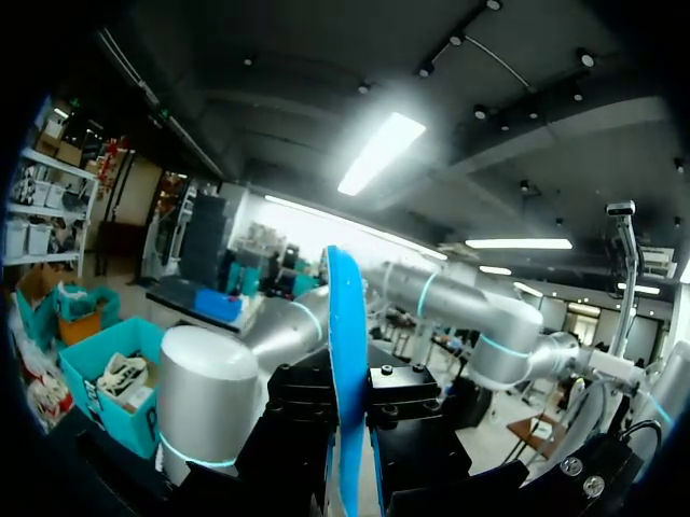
Q1. what is distance of the point at [456, 224] to the camera
A) 4.23 m B) 9.29 m
A1. A

Q2. Which is further off, the point at [283, 245] or the point at [259, 120]?
A) the point at [283, 245] B) the point at [259, 120]
A2. A

Q3. Say the depth of the point at [401, 234].
A) 7.70 m B) 4.82 m
A3. B

Q4. Give me the range from the camera to the point at [360, 208].
A) 7.78 m B) 4.73 m C) 2.87 m
A4. B

